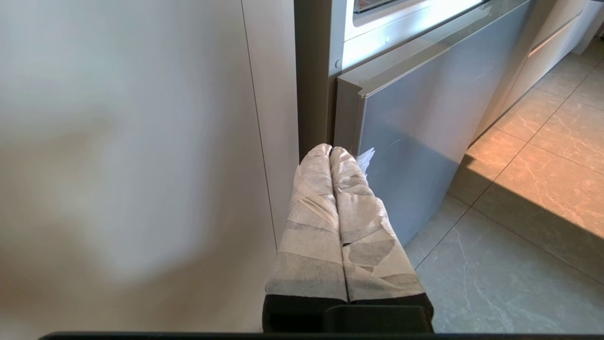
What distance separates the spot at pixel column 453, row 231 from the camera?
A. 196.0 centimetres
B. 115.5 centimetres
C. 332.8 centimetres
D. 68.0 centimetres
B
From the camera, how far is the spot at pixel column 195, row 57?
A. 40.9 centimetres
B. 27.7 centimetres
B
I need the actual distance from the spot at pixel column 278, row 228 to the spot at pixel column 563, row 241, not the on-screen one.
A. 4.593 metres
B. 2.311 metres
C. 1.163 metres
C
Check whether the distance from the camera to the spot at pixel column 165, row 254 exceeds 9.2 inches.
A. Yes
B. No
A
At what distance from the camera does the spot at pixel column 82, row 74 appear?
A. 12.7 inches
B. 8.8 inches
B
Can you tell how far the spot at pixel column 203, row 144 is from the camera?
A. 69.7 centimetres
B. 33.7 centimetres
B
